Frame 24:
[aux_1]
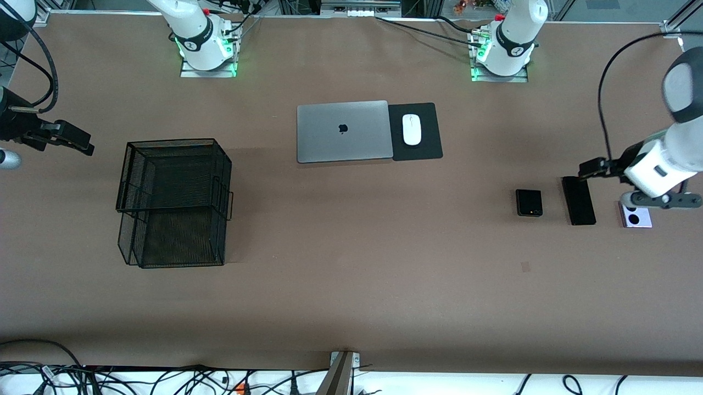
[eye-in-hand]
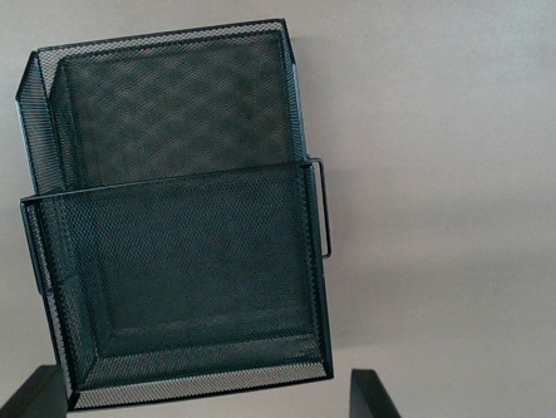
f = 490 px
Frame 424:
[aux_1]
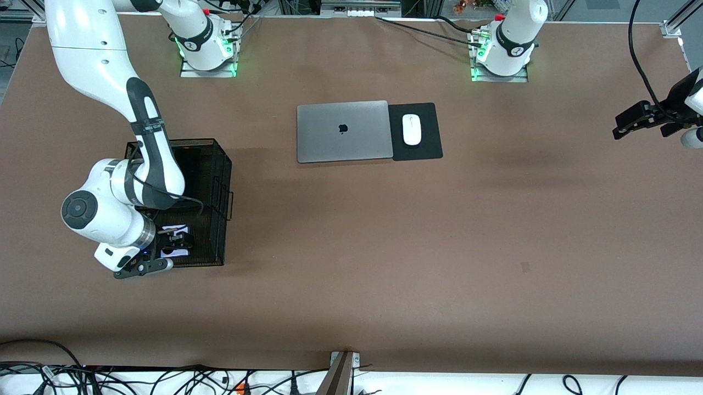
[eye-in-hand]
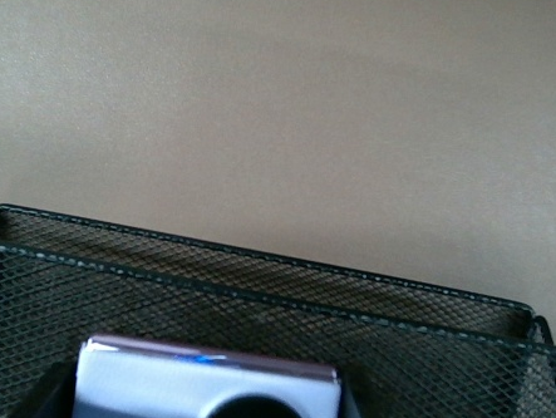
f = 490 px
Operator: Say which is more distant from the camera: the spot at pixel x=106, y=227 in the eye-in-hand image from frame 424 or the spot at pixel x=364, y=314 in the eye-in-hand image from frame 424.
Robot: Between the spot at pixel x=106, y=227 in the eye-in-hand image from frame 424 and the spot at pixel x=364, y=314 in the eye-in-hand image from frame 424, the more distant from the lens is the spot at pixel x=106, y=227 in the eye-in-hand image from frame 424.
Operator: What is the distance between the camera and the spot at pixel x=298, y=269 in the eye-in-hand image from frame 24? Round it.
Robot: The distance between the camera and the spot at pixel x=298, y=269 in the eye-in-hand image from frame 24 comes out to 23 inches.
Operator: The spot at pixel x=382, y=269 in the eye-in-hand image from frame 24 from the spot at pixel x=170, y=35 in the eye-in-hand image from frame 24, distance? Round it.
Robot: Measured point to point, the spot at pixel x=382, y=269 in the eye-in-hand image from frame 24 and the spot at pixel x=170, y=35 in the eye-in-hand image from frame 24 are 14 inches apart.
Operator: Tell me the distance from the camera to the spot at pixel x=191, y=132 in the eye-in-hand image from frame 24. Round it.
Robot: The photo places the spot at pixel x=191, y=132 in the eye-in-hand image from frame 24 at a depth of 21 inches.
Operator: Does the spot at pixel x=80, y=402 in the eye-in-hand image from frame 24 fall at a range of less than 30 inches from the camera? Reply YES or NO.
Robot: YES
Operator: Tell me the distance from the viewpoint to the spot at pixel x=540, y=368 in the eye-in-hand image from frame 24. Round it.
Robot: The spot at pixel x=540, y=368 in the eye-in-hand image from frame 24 is at a depth of 25 inches.
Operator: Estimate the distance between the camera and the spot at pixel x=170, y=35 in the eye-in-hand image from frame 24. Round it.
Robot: The estimated depth of the spot at pixel x=170, y=35 in the eye-in-hand image from frame 24 from the camera is 20 inches.
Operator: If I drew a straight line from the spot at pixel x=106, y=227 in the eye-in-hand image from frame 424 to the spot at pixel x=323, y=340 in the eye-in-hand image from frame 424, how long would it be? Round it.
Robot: From the spot at pixel x=106, y=227 in the eye-in-hand image from frame 424 to the spot at pixel x=323, y=340 in the eye-in-hand image from frame 424 it is 4 inches.
